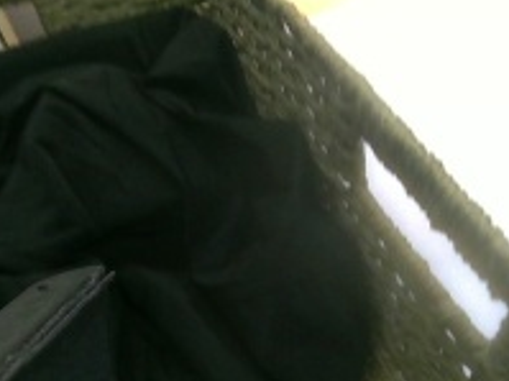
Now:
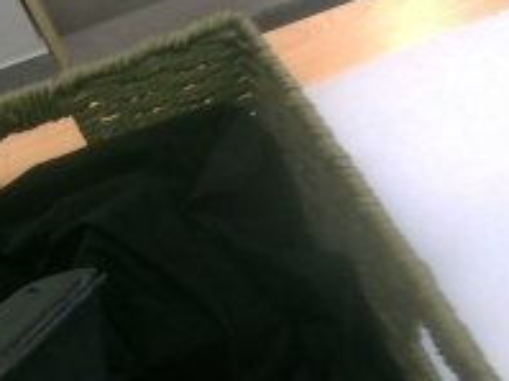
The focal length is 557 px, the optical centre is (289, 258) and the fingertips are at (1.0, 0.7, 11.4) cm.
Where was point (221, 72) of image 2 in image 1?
out of view
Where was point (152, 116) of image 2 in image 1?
[111, 12]
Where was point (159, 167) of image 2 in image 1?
[119, 59]
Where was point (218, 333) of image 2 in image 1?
[172, 196]
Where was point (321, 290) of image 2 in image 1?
[272, 157]
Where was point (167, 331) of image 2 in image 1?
[122, 192]
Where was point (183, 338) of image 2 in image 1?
[138, 199]
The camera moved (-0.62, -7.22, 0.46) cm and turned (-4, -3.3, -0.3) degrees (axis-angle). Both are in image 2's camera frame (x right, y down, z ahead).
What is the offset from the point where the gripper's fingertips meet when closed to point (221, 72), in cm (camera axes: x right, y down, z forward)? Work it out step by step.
Match in image 1: out of view, so can't triangulate
Depth by eye ≈ 26.2 cm
Right of the camera = (x - centre x) · depth / focal length = (221 - 289) · 26.2 / 557 = -3.2 cm
Down from the camera = (y - centre y) · depth / focal length = (72 - 258) · 26.2 / 557 = -8.7 cm
From the fingertips = (right, down, depth) - fingertips = (-3.2, -8.7, 26.2) - (1.0, 0.7, 11.4) = (-4.2, -9.4, 14.8) cm
Between the fingers? no
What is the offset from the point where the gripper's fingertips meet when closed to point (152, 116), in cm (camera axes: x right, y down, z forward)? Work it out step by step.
Match in image 1: (111, 12)
Lens distortion: small
Without the rotation = (111, 12) rotated by (4, 3.3, 0.3) degrees = (142, -32)
Disparity in y = -32 - 116 = -148 px
Pixels from centre = -32 - 258 = -290 px
Depth = (focal length · move down - pixels from centre · move ahead) / disparity = (557 · (-7.22) - (-290) · 0.46) / (-148) = (-4021.54 - (-133.4)) / (-148) = -3888.14 / (-148) = 26.3 cm
Right of the camera = (x - centre x) · depth / focal length = (152 - 289) · 26.3 / 557 = -6.5 cm
Down from the camera = (y - centre y) · depth / focal length = (116 - 258) · 26.3 / 557 = -6.7 cm
From the fingertips = (right, down, depth) - fingertips = (-6.5, -6.7, 26.3) - (1.0, 0.7, 11.4) = (-7.5, -7.4, 14.9) cm
Between the fingers? no
